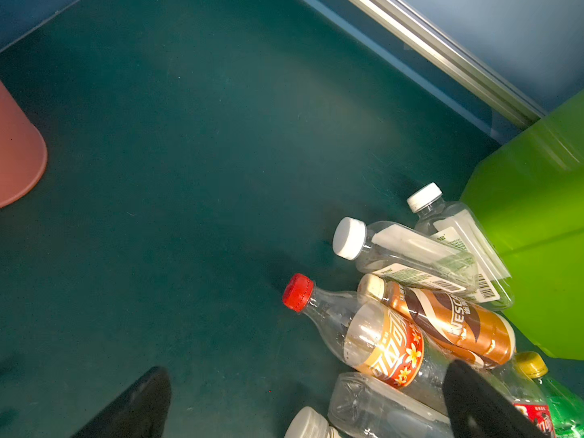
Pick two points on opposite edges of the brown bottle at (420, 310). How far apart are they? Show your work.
Real span: about 16.4 cm
Endpoints: (360, 283), (514, 352)
Span in the image = sqrt((514 - 360)^2 + (352 - 283)^2) = 169 px
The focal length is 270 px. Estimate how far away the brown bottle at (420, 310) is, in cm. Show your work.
Depth = focal length * real span / span in the image = 270 * 16.4 / 169 = 26.2 cm
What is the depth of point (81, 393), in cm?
19.6
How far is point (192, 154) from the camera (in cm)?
28.8
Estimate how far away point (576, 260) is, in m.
0.259
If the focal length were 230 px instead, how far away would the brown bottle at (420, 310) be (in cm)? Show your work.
Depth = focal length * real span / span in the image = 230 * 16.4 / 169 = 22.3 cm
